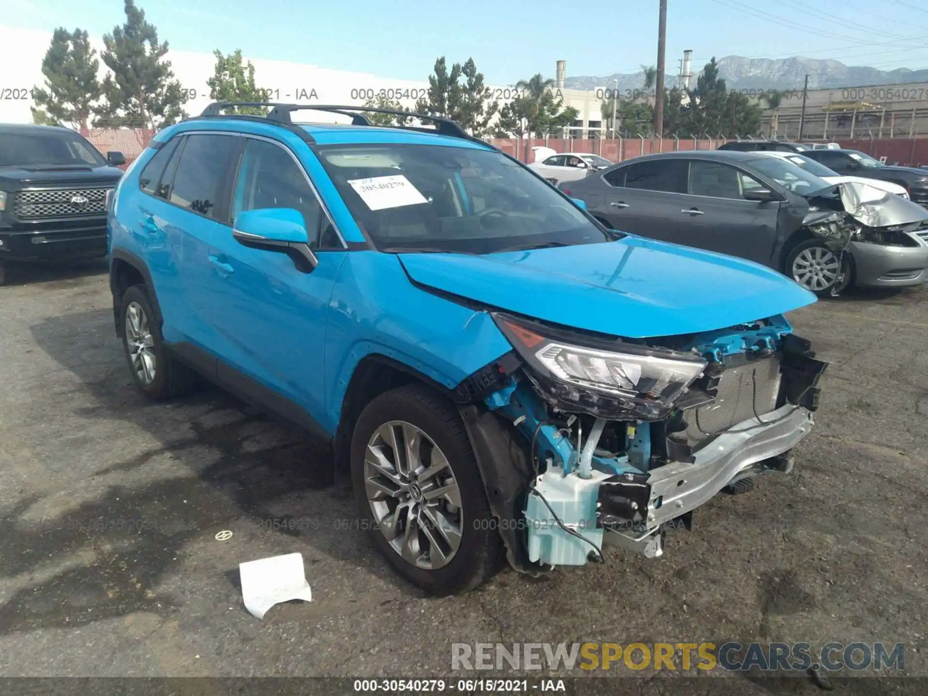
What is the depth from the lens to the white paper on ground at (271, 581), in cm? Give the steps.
Edges: (241, 597), (307, 580)
True span across the view ≈ 26.7 cm
Span in the image = √((307 − 241)² + (597 − 580)²) = 68 px
Focal length ≈ 710 px
Distance = focal length × true span / span in the image = 710 × 26.7 / 68 = 278.8 cm
